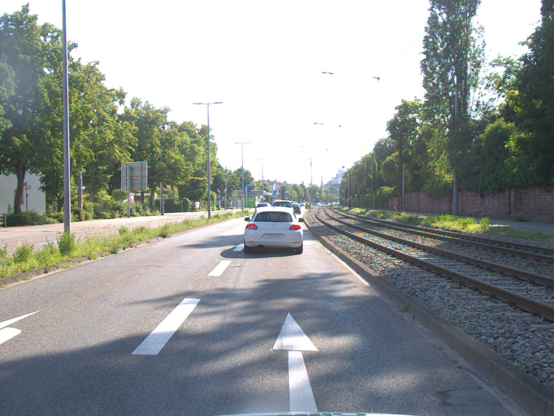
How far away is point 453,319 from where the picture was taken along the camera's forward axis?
6422 mm

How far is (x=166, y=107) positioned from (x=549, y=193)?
5665 centimetres

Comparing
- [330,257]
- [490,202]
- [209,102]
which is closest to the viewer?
[330,257]

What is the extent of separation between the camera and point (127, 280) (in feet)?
34.8

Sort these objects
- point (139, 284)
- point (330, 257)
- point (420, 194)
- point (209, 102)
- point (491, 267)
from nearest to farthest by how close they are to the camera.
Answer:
point (139, 284)
point (491, 267)
point (330, 257)
point (209, 102)
point (420, 194)

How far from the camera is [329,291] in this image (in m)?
9.40

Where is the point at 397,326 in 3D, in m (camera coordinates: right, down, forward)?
(1.45, 1.36, 6.69)

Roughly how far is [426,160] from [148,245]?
4512cm

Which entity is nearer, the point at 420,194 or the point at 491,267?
the point at 491,267

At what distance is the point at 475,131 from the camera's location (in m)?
43.7

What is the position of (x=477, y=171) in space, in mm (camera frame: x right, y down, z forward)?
(15336, -2618, 42219)

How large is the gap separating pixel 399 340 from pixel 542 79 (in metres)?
26.6

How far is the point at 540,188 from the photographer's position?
31134mm

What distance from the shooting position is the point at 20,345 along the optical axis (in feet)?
19.1

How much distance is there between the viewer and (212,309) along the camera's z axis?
304 inches

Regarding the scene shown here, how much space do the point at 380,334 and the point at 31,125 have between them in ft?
118

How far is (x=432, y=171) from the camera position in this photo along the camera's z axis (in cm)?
5997

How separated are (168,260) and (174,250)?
268cm

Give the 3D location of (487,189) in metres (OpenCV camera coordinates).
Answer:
(15.22, -1.28, 40.16)

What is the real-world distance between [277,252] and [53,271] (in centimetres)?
639

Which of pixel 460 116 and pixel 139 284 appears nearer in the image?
pixel 139 284

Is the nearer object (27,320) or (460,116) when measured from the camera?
(27,320)

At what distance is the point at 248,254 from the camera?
51.7 feet
